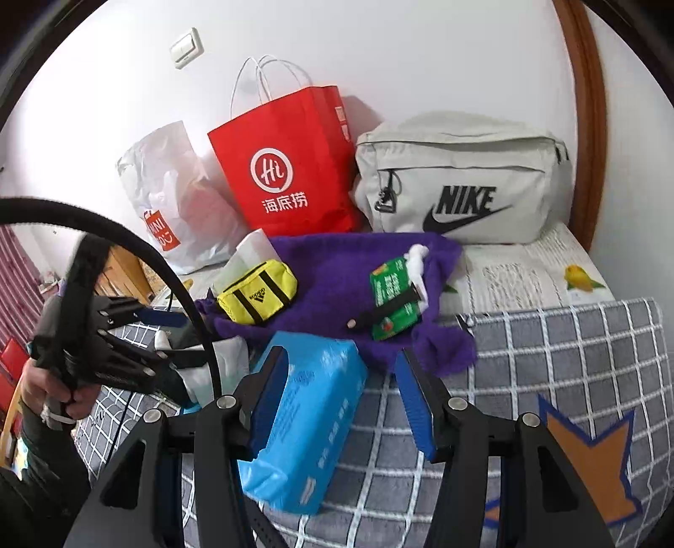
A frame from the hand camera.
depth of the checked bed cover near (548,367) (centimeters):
18
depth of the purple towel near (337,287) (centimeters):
37
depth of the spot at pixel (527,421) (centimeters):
6
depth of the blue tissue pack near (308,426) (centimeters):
17
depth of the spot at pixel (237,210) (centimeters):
52
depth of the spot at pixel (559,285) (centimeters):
26
